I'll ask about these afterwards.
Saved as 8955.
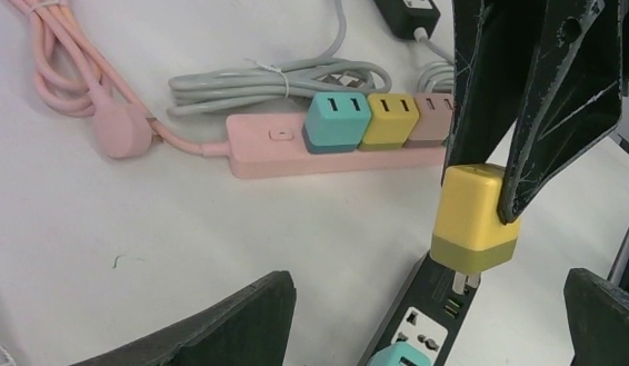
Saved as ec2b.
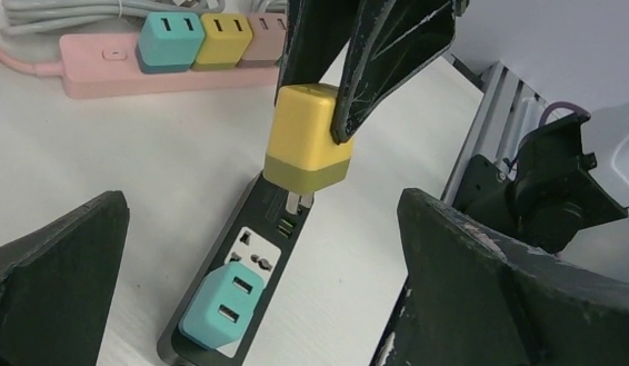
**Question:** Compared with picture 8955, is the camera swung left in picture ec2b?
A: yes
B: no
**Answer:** B

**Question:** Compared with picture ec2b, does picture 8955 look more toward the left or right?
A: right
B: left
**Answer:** B

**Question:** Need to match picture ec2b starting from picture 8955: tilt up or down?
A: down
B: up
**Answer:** A

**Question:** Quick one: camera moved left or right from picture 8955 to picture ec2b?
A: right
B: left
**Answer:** A

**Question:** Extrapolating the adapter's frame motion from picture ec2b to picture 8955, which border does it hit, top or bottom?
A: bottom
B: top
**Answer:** A

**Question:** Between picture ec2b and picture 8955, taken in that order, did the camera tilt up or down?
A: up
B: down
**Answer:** A

